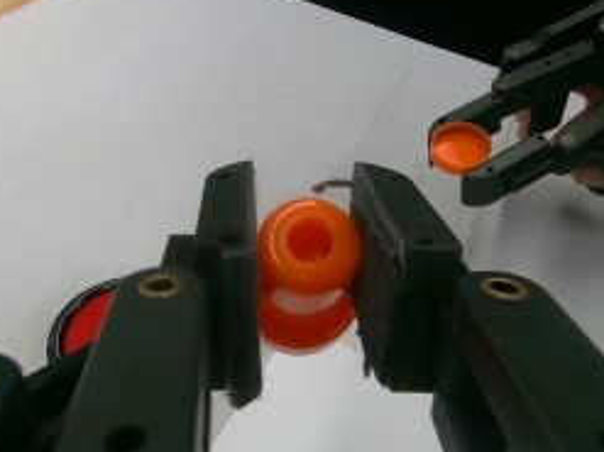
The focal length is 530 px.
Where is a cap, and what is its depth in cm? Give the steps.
Position in the image: (460, 147)
Edges: (431, 149), (492, 149)
Apparent size = 492 - 431 = 61 px
Actual size: about 2.7 cm
Distance = focal length * actual size / apparent size = 530 * 2.7 / 61 = 23.5 cm
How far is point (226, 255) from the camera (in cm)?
7.7
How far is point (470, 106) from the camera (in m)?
0.26
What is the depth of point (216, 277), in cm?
7.7
